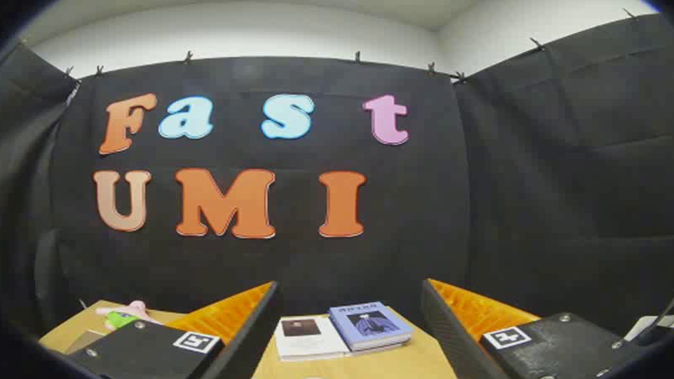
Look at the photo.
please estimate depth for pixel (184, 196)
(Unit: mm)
roughly 856mm
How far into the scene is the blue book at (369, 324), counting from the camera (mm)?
roughly 740mm
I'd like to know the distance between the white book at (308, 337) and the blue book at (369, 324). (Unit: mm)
roughly 192mm
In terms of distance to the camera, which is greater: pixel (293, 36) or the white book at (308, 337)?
pixel (293, 36)
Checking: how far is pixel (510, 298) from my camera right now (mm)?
roughly 868mm
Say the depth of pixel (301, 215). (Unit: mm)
roughly 945mm
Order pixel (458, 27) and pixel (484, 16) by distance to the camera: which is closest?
pixel (484, 16)
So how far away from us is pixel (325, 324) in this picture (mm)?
roughly 809mm
